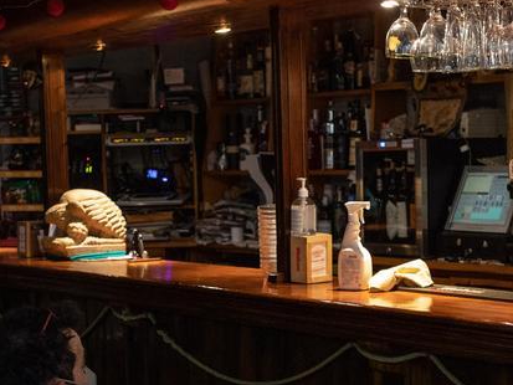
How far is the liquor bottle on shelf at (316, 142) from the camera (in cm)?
846.9
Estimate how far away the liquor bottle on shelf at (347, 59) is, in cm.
821.9
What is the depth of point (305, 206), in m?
4.816
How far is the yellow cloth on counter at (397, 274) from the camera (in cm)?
452.7
